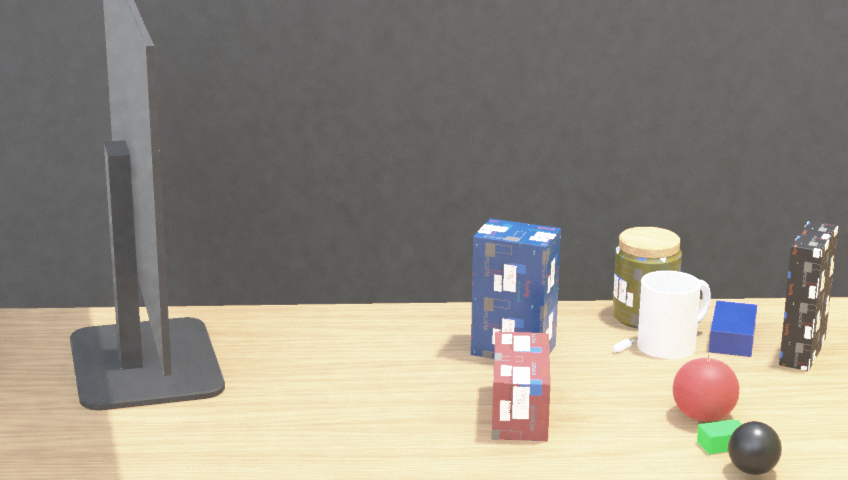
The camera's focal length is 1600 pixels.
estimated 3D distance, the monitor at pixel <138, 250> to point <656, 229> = 2 feet.
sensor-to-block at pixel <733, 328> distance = 7 feet.
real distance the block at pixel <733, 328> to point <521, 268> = 1 foot.
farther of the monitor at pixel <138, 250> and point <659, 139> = Point <659, 139>.
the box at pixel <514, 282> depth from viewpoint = 6 feet.
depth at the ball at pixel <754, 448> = 6 feet.
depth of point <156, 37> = 7 feet.
